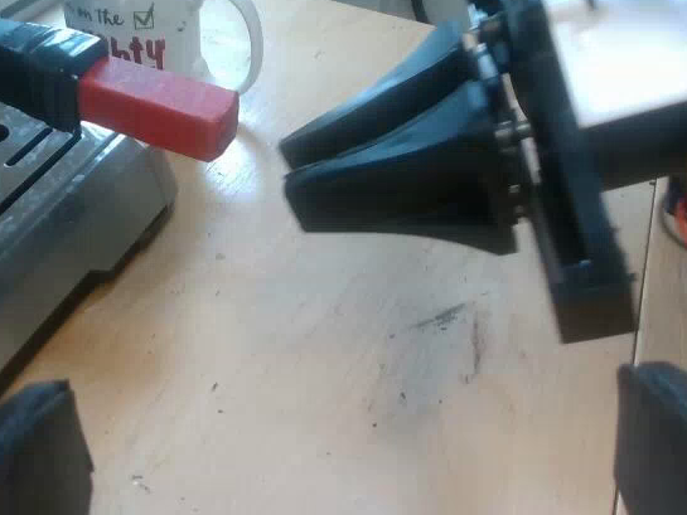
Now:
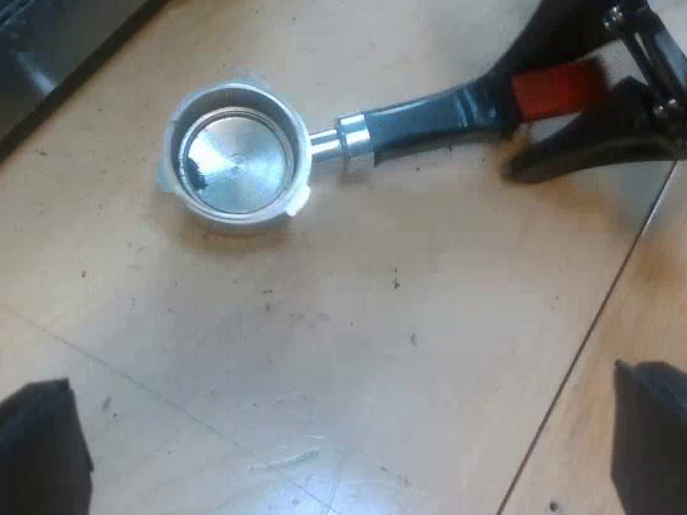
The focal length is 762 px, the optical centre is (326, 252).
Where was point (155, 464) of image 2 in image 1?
out of view
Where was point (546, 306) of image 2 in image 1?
out of view
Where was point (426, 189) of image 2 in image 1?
[388, 447]
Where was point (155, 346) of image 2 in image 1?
out of view
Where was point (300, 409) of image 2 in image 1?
out of view
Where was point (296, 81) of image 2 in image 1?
[228, 355]
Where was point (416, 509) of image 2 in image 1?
out of view
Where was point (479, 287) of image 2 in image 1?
out of view
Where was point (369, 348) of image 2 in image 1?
out of view
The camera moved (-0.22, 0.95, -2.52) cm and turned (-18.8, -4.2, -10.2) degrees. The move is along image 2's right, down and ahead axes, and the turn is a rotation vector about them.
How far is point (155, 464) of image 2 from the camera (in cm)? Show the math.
Same point in image 1: out of view, so can't triangulate
Depth ~ 28.7 cm
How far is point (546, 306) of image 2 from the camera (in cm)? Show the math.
Same point in image 1: out of view, so can't triangulate
Depth ~ 33.8 cm
